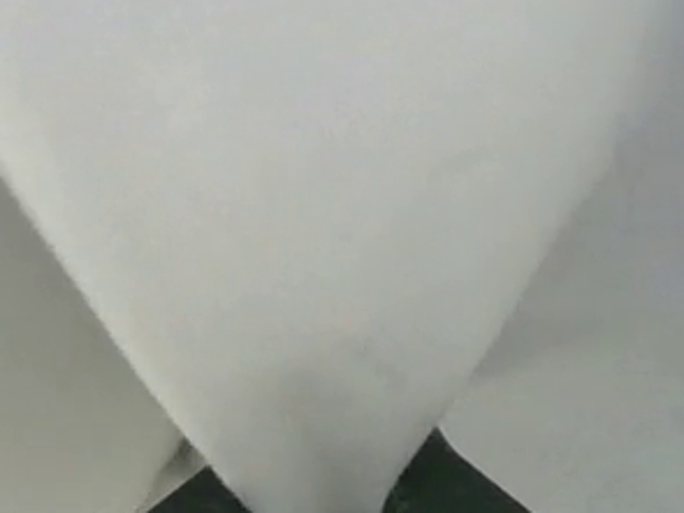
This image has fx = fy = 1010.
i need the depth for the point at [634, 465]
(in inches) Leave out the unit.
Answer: 6.3
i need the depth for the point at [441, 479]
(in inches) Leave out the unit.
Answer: 3.9
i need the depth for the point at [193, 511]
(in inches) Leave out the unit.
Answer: 3.6
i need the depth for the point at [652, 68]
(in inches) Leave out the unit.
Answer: 5.1
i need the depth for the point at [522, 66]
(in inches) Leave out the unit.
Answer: 5.1
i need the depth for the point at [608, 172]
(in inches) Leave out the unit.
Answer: 5.3
